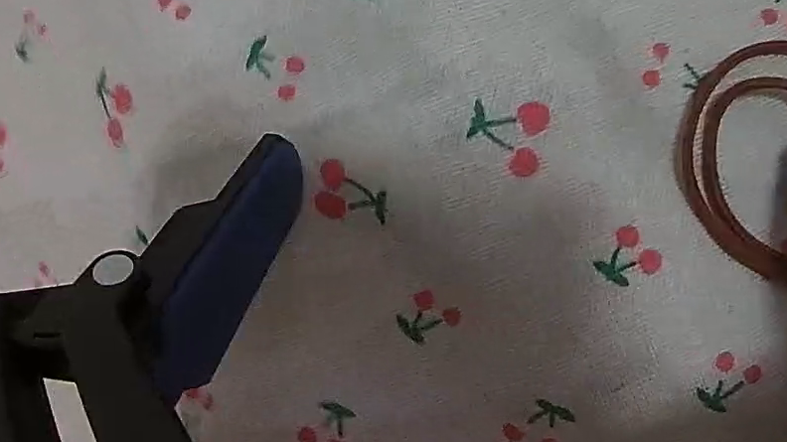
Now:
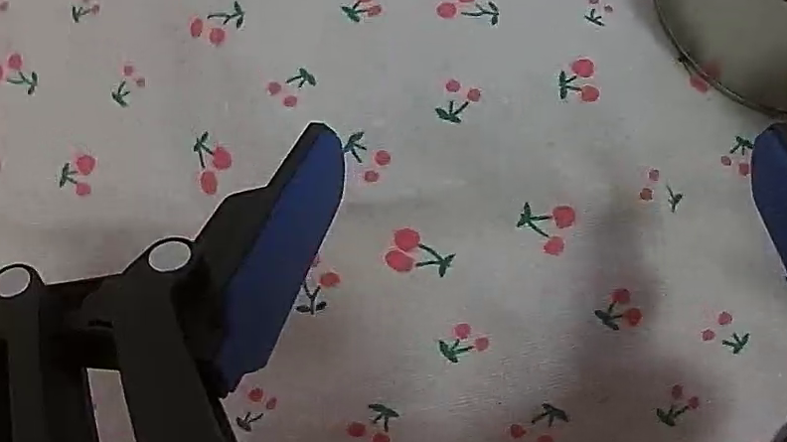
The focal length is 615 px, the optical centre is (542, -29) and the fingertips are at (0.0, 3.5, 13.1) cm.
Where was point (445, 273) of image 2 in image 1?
[385, 217]
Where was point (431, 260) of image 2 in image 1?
[363, 200]
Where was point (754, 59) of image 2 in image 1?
out of view
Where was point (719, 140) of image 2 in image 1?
out of view
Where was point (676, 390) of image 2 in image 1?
[723, 360]
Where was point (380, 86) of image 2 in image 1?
out of view
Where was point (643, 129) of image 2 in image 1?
out of view
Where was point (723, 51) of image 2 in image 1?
out of view
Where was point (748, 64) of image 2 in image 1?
out of view
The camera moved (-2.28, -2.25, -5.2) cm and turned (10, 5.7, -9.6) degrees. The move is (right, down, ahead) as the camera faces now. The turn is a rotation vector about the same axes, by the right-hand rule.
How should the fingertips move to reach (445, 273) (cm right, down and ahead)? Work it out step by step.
In image 1: (385, 217)
Lens distortion: significant, but it mostly cancels in the depth
With the camera's turn undone = (385, 217) rotated by (-10, -5.7, 9.6) degrees = (246, 324)
Shift in x = 246 - 445 = -199 px
Pixels from centre = 246 - 542 = -296 px
Depth = (focal length · move right - pixels from centre · move ahead) / shift = (615 · (-2.28) - (-296) · (-5.2)) / (-199) = (-1402.2 - 1539.2) / (-199) = -2941.4 / (-199) = 14.8 cm
Right of the camera ≈ -2.6 cm
Down from the camera ≈ 8.0 cm
Offset = (right, down, depth) - fingertips = (-2.6, 8.0, 14.8) - (0.0, 3.5, 13.1) = (-2.6, 4.5, 1.7) cm
Between the fingers? no
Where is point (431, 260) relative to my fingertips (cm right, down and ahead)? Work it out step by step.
In image 1: (363, 200)
Lens distortion: significant, but it mostly cancels in the depth
With the camera's turn undone = (363, 200) rotated by (-10, -5.7, 9.6) degrees = (226, 300)
Shift in x = 226 - 431 = -205 px
Pixels from centre = 226 - 542 = -316 px
Depth = (focal length · move right - pixels from centre · move ahead) / shift = (615 · (-2.28) - (-316) · (-5.2)) / (-205) = (-1402.2 - 1643.2) / (-205) = -3045.4 / (-205) = 14.9 cm
Right of the camera ≈ -2.9 cm
Down from the camera ≈ 7.8 cm
Offset = (right, down, depth) - fingertips = (-2.9, 7.8, 14.9) - (0.0, 3.5, 13.1) = (-2.9, 4.3, 1.8) cm
Between the fingers? no
